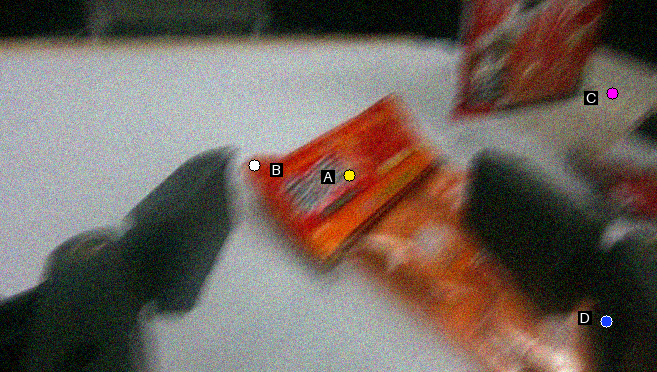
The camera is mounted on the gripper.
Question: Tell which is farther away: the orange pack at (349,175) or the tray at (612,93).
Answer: Comparing the orange pack at (349,175) with the tray at (612,93), the object at greater depth is the tray.

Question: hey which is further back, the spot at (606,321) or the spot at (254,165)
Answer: Of the spot at (606,321) and the spot at (254,165), the one farther from the camera is the spot at (254,165).

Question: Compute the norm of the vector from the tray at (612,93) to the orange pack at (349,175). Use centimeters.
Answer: The tray at (612,93) and the orange pack at (349,175) sit about 44.8 centimeters from each other.

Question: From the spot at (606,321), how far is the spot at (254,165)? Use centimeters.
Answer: Straight-line distance, the spot at (606,321) to the spot at (254,165): 18.4 centimeters.

